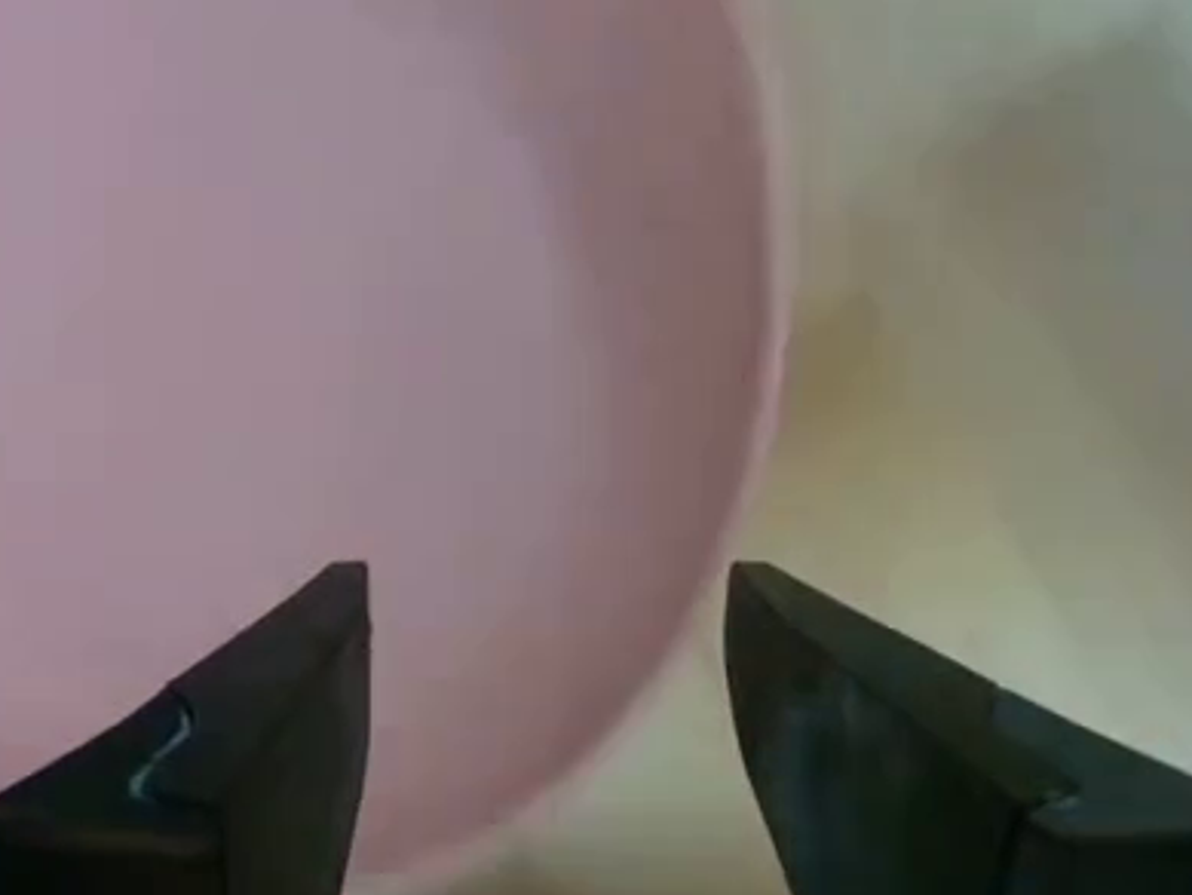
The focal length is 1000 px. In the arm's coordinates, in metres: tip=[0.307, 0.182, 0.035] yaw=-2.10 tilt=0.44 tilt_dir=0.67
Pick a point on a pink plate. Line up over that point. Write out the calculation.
Pink plate: at (206, 209)
Spot straight below the gripper: (666, 526)
Offset right in the image ≈ -0.076 m
Offset up in the image ≈ 0.043 m
Image right, in the arm's axes = (cos(yaw), sin(yaw)) = (cos(-2.10), sin(-2.10)) = (-0.505, -0.863)
Image up, in the arm's axes = (-sin(yaw), cos(yaw)) = (0.863, -0.505)
Move = offset right × image right + offset up × image up = -0.076 × (-0.505, -0.863) + 0.043 × (0.863, -0.505) = (0.075, 0.044) m
Goal = tip + move = (0.307, 0.182) + (0.075, 0.044) = (0.382, 0.226) m
Length of the move = √(0.075² + 0.044²) = 0.087 m
Lined up before the move (within 0.02 m)? 0.087 ≥ 0.02, so no
